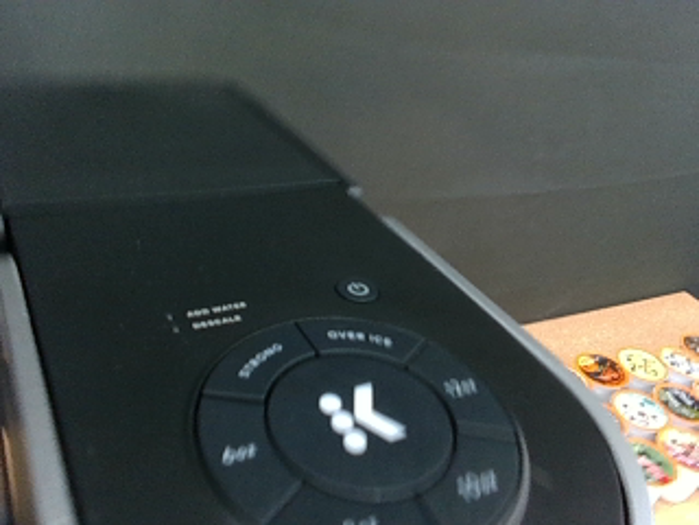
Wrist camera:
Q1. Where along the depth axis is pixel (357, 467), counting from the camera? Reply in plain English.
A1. From the viewpoint of this photo, pixel (357, 467) is 12.6 cm away.

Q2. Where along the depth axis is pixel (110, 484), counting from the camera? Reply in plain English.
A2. From the viewpoint of this photo, pixel (110, 484) is 11.4 cm away.

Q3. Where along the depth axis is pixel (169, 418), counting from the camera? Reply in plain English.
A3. From the viewpoint of this photo, pixel (169, 418) is 12.9 cm away.

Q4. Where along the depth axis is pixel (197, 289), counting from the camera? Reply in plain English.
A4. From the viewpoint of this photo, pixel (197, 289) is 16.9 cm away.

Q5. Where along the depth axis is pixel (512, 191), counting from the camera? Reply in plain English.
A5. From the viewpoint of this photo, pixel (512, 191) is 57.3 cm away.

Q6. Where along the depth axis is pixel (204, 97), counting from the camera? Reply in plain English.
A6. From the viewpoint of this photo, pixel (204, 97) is 30.1 cm away.

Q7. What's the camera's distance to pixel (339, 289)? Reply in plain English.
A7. The estimated depth of pixel (339, 289) from the camera is 17.8 cm.

